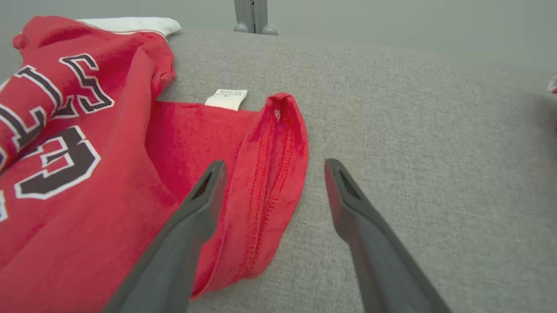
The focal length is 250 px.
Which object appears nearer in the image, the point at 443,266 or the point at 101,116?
the point at 443,266

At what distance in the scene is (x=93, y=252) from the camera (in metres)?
0.105

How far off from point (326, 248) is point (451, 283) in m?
0.063

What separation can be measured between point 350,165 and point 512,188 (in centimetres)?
10.4

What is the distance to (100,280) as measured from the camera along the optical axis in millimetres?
103

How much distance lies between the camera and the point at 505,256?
137mm

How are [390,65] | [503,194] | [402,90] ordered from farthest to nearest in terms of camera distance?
[390,65], [402,90], [503,194]

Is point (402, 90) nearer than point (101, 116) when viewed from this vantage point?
No

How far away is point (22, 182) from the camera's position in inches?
4.91

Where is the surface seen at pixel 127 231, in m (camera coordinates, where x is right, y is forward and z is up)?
(-0.072, 0.115, -0.036)

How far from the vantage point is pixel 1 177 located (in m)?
0.129

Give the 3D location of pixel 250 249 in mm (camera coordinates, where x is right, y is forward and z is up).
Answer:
(-14, 126, -46)

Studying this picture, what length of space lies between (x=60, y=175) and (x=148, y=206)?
0.181 feet

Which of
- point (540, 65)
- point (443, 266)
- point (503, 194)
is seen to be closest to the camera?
point (443, 266)

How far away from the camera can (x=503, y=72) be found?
25.1 centimetres

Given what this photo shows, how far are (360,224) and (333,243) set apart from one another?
64mm

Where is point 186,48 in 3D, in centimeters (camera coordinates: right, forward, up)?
(-10.2, 26.4, 11.9)

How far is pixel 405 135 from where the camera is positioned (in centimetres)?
18.7

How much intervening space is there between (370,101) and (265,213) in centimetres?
13.4

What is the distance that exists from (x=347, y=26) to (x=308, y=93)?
41.1cm

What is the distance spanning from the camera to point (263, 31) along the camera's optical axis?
1.889 ft

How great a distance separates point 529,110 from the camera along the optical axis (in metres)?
0.212

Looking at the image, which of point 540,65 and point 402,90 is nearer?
point 402,90
